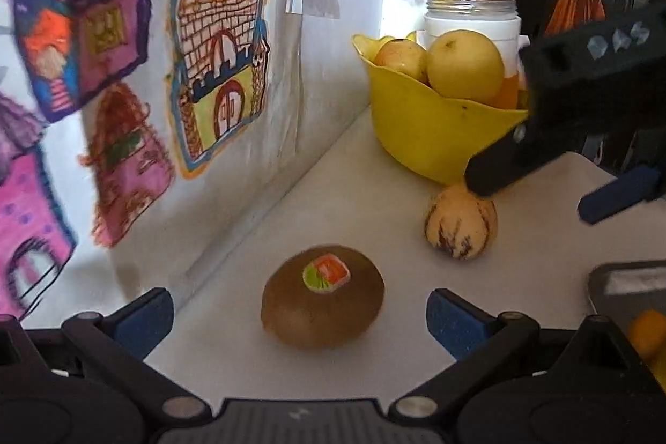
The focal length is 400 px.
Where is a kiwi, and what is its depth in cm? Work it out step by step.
Position in the image: (323, 309)
Edge pixels: (262, 297), (383, 297)
Size in pixels = 383 − 262 = 121 px
True size ≈ 6.0 cm
Depth = focal length × true size ÷ size in pixels = 400 × 6.0 ÷ 121 = 19.8 cm
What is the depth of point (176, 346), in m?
0.192
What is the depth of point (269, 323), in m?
0.190
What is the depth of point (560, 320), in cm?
21.1
